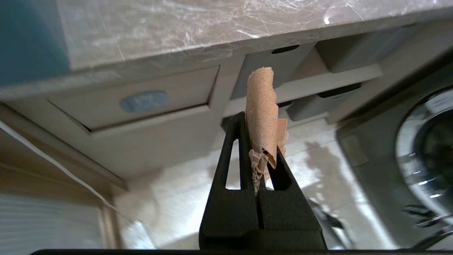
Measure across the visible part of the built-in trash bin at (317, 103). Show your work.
True span ≈ 31.8 cm
Opposite edges: (287, 112), (351, 94)
Span in pixels = √((351 − 287)² + (112 − 94)²) = 66 px
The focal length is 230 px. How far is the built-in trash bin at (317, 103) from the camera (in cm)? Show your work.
Distance = focal length × true span / span in pixels = 230 × 31.8 / 66 = 110.8 cm
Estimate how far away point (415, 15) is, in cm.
46.3
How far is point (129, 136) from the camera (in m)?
0.629
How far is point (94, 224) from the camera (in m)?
0.812
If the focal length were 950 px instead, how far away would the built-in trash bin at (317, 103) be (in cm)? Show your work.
Distance = focal length × true span / span in pixels = 950 × 31.8 / 66 = 457.7 cm
